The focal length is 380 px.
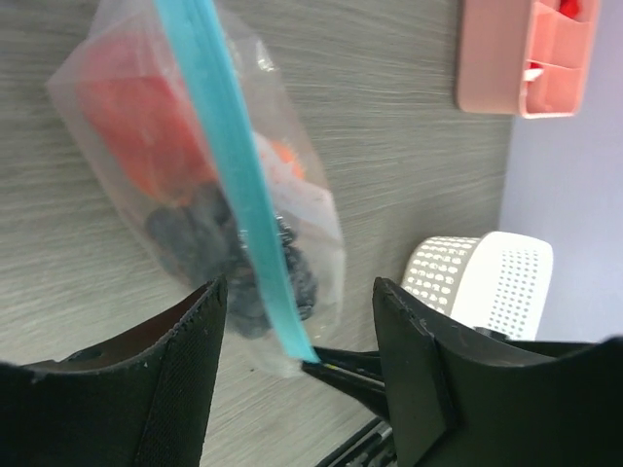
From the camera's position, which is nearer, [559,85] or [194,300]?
[194,300]

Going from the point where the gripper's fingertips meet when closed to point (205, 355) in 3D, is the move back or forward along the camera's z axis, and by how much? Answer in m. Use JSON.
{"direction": "back", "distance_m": 0.035}

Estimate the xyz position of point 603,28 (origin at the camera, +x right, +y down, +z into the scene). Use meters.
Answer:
(0.423, -0.301, 0.552)

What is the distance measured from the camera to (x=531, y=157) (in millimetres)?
644

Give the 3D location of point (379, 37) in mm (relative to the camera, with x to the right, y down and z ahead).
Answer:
(62, -185, 354)

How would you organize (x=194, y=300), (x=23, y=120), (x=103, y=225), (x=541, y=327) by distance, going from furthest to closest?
1. (x=541, y=327)
2. (x=103, y=225)
3. (x=23, y=120)
4. (x=194, y=300)

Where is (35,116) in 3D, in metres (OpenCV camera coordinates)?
(-0.141, -0.061, 0.192)

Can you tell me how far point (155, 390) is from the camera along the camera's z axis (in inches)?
2.96

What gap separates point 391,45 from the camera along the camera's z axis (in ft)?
1.207

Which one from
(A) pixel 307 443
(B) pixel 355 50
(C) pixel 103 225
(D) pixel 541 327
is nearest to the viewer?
(C) pixel 103 225

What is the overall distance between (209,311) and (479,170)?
53.6 cm

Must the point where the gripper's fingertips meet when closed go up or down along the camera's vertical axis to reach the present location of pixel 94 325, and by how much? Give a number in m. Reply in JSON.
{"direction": "down", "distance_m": 0.037}

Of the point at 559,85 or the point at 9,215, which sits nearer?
the point at 9,215

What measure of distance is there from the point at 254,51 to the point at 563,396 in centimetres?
27.6

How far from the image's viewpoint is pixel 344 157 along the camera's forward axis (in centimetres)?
35.6

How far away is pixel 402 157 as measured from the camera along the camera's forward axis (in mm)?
419

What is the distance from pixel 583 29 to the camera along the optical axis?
20.61 inches

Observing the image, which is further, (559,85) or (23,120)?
(559,85)

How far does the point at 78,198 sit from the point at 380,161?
0.905ft

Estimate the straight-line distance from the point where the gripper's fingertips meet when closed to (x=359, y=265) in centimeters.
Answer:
26.4

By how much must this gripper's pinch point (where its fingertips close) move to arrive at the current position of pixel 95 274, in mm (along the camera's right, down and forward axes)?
(-127, 5, 79)

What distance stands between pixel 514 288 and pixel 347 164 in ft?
1.526

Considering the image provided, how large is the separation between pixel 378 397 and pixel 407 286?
296 millimetres

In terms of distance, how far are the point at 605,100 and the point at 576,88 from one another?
61 mm

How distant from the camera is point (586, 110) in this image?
1.908ft

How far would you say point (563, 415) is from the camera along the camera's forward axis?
4.6 cm

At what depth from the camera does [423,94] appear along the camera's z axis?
1.388 ft
